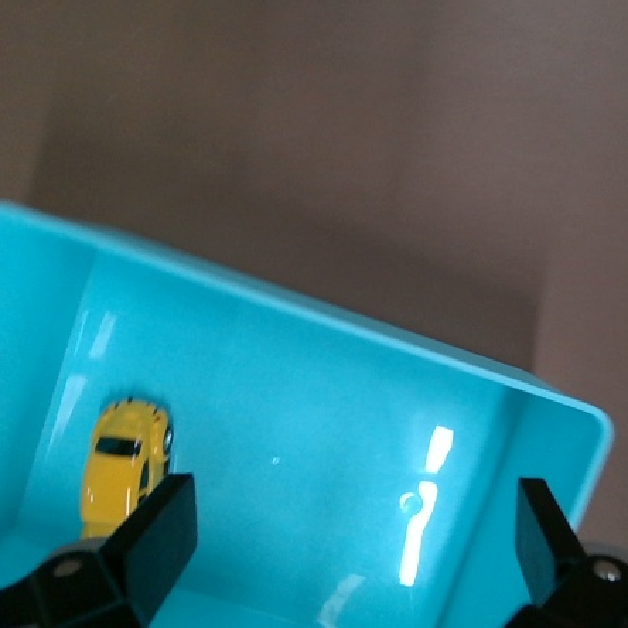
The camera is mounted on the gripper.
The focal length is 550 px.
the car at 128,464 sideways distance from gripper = 15 cm left
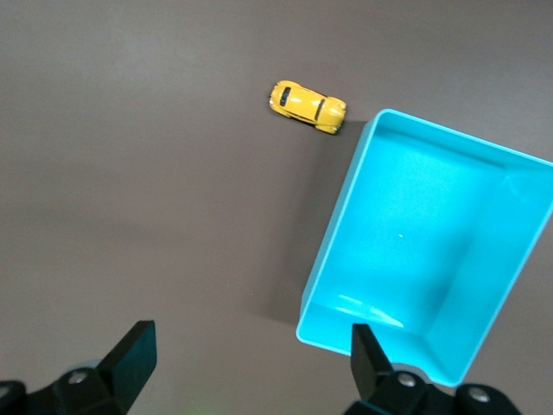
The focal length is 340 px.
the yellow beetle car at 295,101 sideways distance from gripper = 4 cm right
